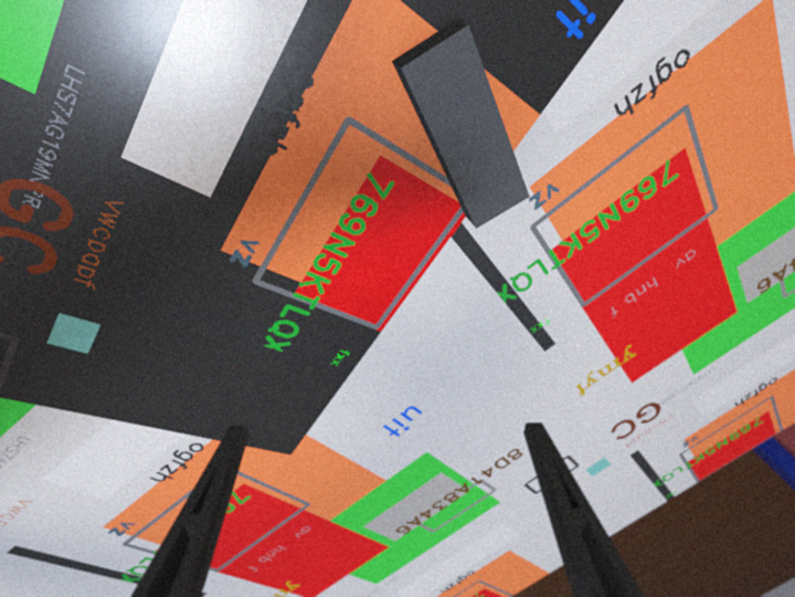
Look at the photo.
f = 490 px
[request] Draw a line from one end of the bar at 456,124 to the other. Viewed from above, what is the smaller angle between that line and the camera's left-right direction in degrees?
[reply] 63
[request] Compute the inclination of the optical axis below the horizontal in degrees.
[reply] 52
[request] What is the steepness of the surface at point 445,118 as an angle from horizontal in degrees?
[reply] 0
